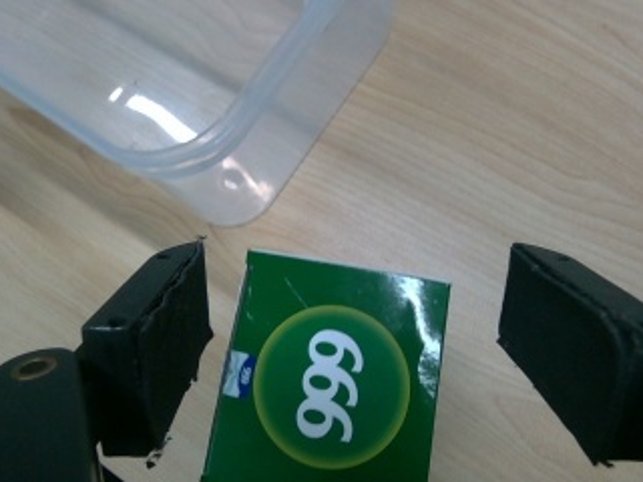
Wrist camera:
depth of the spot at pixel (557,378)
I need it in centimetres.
8.2
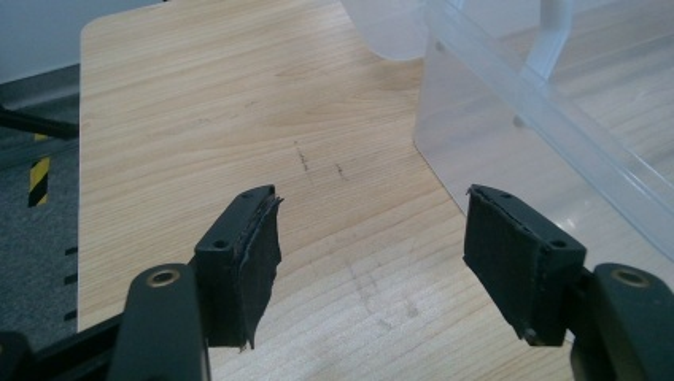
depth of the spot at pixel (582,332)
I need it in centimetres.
6.7
